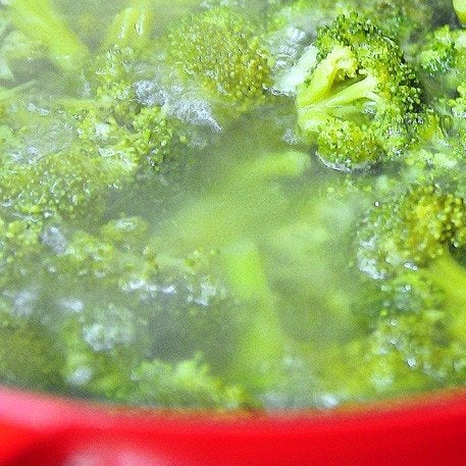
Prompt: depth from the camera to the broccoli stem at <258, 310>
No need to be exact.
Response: The broccoli stem at <258, 310> sits about 43 centimetres away.

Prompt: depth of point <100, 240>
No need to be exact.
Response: Point <100, 240> sits about 45 centimetres away.

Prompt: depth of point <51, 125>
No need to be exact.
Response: Point <51, 125> sits about 48 centimetres away.

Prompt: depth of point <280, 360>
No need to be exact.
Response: Point <280, 360> sits about 42 centimetres away.

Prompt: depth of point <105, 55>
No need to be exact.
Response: Point <105, 55> sits about 51 centimetres away.

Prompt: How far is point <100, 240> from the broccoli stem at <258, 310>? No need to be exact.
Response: Straight line: 5 centimetres.

